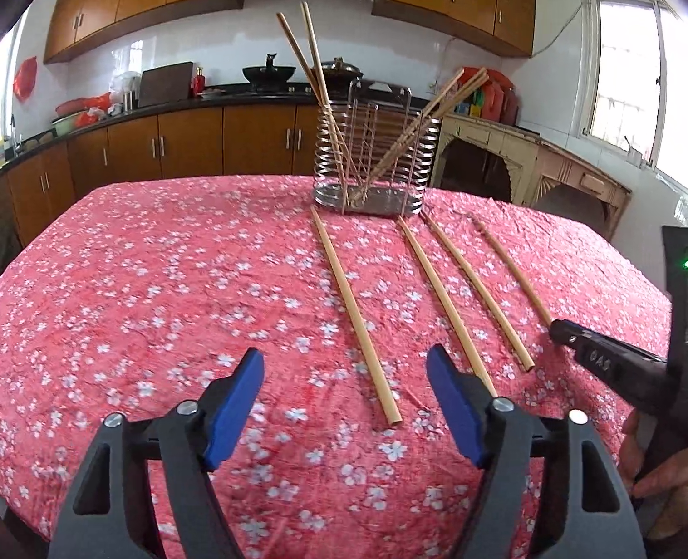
> The point at [523, 189] and the wok at [269, 71]: which one is nearer to the camera?
the point at [523, 189]
> The red tablecloth at [143, 277] and the pale wooden side table at [552, 164]: which one is nearer to the camera?
the red tablecloth
> The point at [162, 90] and the point at [336, 288]: which one is nearer to the camera?
the point at [336, 288]
> The point at [404, 240] and the point at [276, 90]: which one is nearer to the camera?
the point at [404, 240]
> The point at [464, 260] and the point at [512, 76]: which one is nearer to the camera?
the point at [464, 260]
> How much distance lies between the point at [404, 240] and the red tablecloth at [143, 277], point to point, in inches?
10.3 inches
> How far apart are the pale wooden side table at [552, 164] and the wok at [269, 71] in real space, point to point, in inches?
55.2 inches
